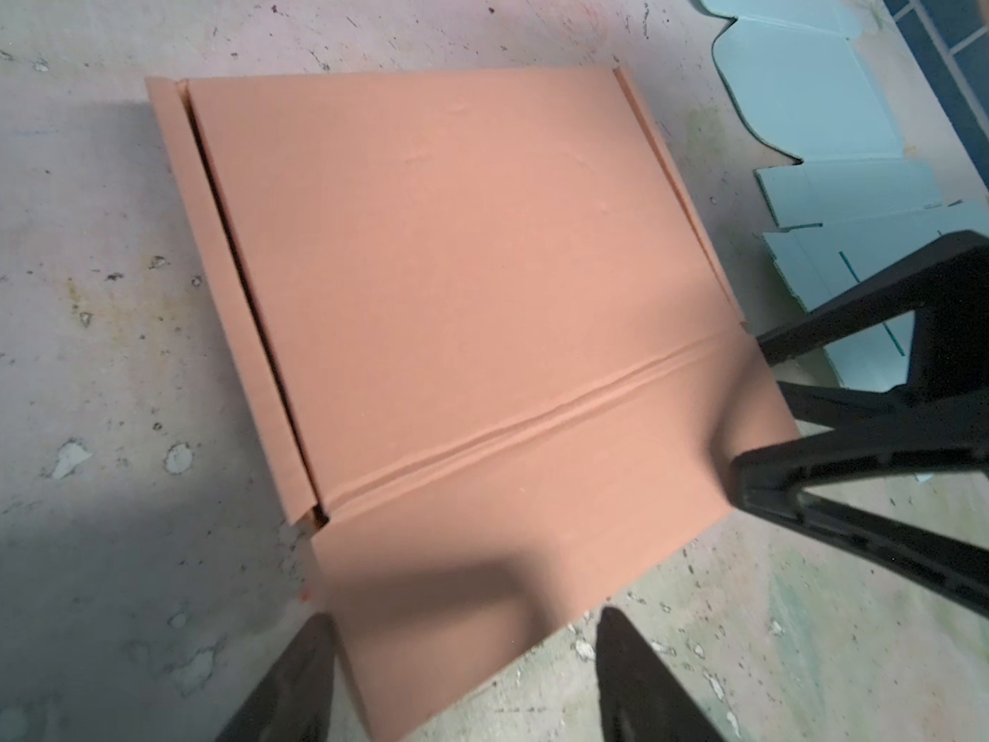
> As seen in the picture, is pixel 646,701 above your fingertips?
No.
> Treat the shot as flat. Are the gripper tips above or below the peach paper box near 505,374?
The gripper tips appear below the peach paper box near 505,374 in the shot.
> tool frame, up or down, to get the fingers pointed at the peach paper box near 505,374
It's up.
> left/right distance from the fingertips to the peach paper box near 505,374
About 1.3 centimetres right, I think.
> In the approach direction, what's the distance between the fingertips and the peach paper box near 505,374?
About 4.6 centimetres.
